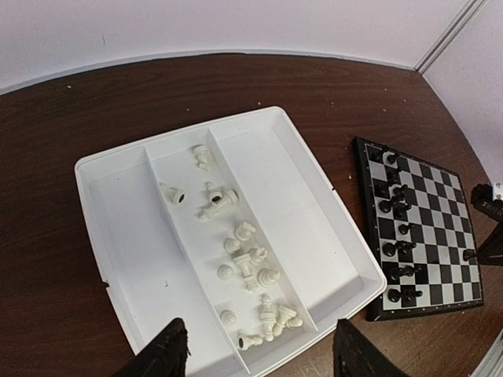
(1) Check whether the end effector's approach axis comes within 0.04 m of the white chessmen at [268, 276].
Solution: no
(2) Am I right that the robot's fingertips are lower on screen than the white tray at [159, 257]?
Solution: Yes.
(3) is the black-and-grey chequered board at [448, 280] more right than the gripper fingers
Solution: yes
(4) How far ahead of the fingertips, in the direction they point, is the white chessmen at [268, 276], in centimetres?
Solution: Roughly 14.2 cm ahead of the tips.
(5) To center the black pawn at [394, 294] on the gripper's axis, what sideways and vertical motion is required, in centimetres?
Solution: The alignment correction needed for the black pawn at [394, 294] in the gripper's own frame is 17.1 cm right and 14.8 cm down.
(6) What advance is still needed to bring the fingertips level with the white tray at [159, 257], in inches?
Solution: Estimated 5.7 in.
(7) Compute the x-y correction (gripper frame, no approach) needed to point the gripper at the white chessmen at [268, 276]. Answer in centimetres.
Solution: In the gripper's frame, pointing the fingers straight at the white chessmen at [268, 276] calls for a shift of 0.8 cm right and 9.7 cm down.
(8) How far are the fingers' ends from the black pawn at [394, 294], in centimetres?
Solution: Around 27.3 cm to the black pawn at [394, 294].
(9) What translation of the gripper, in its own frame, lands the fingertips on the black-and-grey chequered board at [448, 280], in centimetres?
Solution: In the gripper's own frame, the offset from the fingertips to the black-and-grey chequered board at [448, 280] is 29.8 cm right, 17.2 cm down and 18.6 cm forward.
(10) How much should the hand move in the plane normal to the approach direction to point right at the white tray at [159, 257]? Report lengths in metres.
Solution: Aligning the claw with the white tray at [159, 257] in the tool frame takes 0.105 m left and 0.078 m down.
